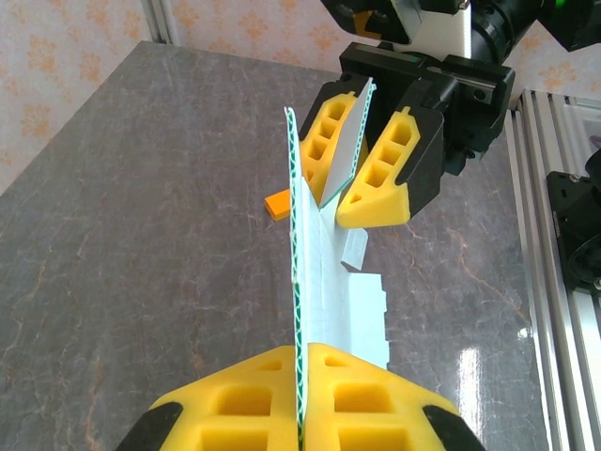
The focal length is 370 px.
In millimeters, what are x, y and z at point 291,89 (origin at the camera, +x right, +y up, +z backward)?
(-8, 245, -660)

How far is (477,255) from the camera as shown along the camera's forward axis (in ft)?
1.558

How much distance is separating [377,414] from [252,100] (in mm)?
638

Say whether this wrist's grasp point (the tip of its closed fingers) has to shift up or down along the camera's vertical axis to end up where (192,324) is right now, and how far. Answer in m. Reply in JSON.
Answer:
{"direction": "down", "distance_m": 0.075}

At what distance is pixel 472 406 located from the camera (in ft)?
1.220

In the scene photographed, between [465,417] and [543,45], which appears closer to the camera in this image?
[465,417]

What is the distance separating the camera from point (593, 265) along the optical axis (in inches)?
17.79

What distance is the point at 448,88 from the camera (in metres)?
0.179

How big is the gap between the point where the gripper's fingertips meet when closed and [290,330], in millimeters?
329

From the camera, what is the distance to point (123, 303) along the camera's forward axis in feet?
1.385

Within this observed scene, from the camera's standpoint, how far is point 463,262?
1.534ft

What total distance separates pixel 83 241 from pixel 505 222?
562mm

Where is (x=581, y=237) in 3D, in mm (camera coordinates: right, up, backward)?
(366, -14, -468)

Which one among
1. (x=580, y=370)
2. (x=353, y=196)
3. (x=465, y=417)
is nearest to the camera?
(x=353, y=196)

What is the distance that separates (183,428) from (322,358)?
35 millimetres

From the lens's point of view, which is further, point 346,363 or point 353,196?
point 353,196

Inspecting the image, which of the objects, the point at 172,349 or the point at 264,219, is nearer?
the point at 172,349

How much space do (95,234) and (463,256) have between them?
0.475m

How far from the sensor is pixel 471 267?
0.464 meters

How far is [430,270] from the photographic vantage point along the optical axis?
1.511ft

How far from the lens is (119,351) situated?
39.1 centimetres

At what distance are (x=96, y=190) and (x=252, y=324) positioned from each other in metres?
0.299

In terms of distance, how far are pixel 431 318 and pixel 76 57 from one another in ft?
2.142

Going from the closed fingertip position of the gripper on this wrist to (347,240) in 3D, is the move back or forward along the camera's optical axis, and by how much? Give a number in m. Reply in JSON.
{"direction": "forward", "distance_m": 0.126}

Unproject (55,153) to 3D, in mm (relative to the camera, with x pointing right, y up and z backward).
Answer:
(-361, 109, -551)

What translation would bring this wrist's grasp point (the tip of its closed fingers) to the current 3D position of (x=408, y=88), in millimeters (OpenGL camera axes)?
(56, 105, -94)

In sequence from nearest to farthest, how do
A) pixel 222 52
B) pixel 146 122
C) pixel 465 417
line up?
pixel 465 417 < pixel 146 122 < pixel 222 52
